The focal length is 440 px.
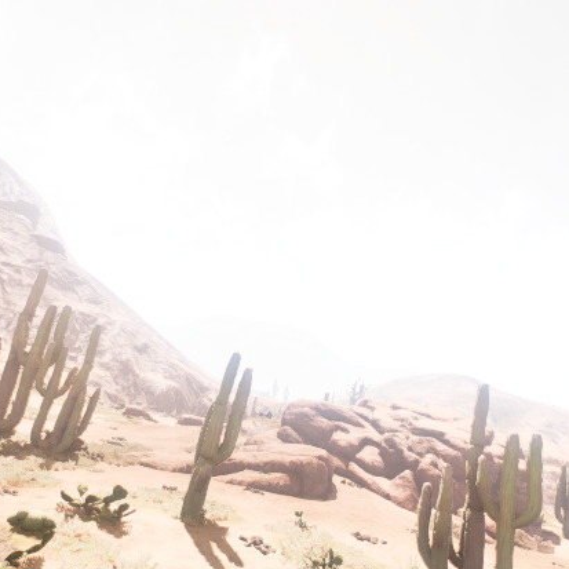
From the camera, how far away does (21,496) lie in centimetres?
749

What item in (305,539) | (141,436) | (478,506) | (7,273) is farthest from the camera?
(7,273)

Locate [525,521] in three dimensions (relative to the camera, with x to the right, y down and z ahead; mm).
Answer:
(3979, 3953, 7161)

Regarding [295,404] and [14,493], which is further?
[295,404]

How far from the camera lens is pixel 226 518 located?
9415mm

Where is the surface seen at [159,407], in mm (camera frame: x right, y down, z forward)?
(-12690, 12582, 43630)

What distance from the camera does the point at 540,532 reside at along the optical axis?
716 inches

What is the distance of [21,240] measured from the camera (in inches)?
2216

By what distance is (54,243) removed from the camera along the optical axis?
59619mm

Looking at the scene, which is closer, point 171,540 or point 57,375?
point 171,540

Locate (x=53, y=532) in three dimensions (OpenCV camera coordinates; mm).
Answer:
(-2865, 3089, 5239)

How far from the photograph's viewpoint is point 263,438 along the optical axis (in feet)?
69.1

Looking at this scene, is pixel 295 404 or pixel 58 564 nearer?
pixel 58 564

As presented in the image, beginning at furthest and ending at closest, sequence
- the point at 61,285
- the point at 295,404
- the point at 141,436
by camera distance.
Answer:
the point at 61,285 → the point at 295,404 → the point at 141,436

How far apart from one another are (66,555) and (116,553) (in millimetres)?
648

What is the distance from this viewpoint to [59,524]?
6626 millimetres

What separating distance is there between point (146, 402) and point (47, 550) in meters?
39.3

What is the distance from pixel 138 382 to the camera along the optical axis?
4345 centimetres

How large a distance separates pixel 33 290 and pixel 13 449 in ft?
19.2

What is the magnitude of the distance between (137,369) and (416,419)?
104ft

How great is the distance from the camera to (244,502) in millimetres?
11639

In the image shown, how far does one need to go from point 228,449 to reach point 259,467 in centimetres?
653

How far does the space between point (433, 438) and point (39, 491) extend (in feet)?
54.0
